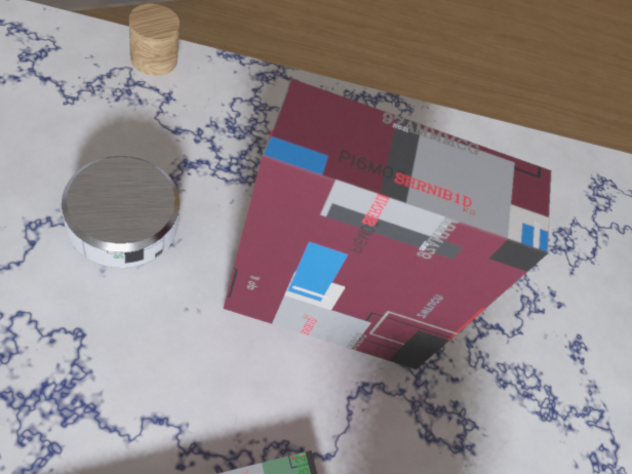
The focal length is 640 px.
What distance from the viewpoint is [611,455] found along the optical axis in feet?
1.680

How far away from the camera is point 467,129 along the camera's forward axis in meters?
0.652

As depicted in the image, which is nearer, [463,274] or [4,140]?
[463,274]

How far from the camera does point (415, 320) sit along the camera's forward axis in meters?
0.440

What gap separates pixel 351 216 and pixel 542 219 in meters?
0.105

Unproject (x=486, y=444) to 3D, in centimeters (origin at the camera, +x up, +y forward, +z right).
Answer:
(-16.0, 49.3, 13.2)

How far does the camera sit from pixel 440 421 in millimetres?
494

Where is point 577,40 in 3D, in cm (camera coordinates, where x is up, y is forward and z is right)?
(70.6, 227.3, 93.9)

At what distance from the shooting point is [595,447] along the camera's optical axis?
0.512 metres

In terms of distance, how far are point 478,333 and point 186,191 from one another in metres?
0.274

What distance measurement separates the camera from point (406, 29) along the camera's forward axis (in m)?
2.093

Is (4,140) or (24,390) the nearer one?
(24,390)

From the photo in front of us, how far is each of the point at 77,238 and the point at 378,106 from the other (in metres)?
0.318

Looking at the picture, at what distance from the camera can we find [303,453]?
0.443 metres

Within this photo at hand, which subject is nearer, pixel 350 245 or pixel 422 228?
pixel 422 228

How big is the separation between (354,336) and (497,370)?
0.434 ft

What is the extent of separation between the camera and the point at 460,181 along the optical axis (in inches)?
13.77

